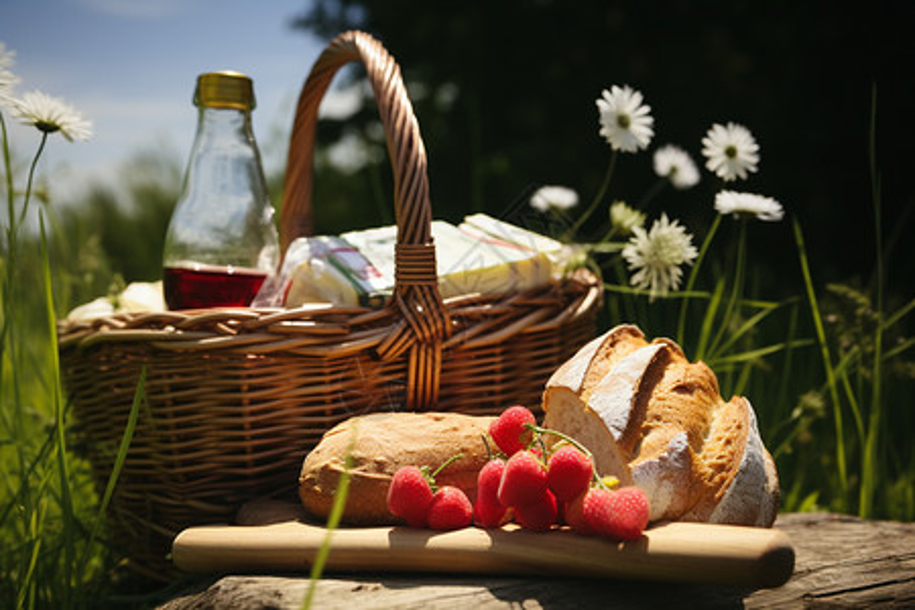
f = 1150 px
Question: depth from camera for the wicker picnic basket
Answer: 29.6 inches.

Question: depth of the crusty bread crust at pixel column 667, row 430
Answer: 26.3 inches.

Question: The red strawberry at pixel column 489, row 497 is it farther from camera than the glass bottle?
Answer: Nope.

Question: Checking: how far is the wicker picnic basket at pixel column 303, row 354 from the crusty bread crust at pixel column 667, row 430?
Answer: 9.5 inches.

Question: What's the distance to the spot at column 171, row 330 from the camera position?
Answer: 29.2 inches.

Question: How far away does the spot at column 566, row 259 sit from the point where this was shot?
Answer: 33.7 inches.

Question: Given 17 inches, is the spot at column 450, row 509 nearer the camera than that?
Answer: Nope.

